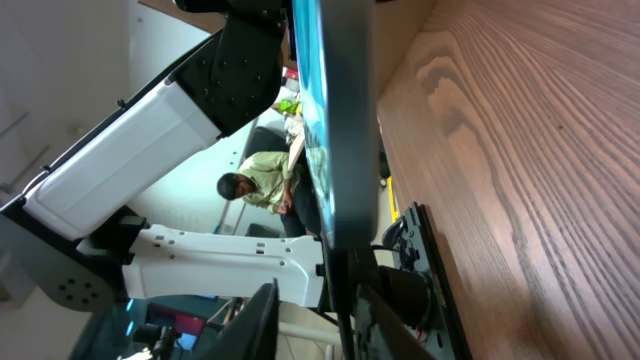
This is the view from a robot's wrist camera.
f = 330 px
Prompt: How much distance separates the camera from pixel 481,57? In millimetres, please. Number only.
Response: 460

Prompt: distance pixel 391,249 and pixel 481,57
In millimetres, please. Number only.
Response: 305

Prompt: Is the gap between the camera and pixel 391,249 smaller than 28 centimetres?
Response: No

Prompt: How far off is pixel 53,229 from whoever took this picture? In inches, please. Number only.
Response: 10.8

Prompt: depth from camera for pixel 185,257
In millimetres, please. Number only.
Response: 313

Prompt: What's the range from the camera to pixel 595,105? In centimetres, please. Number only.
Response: 28.9

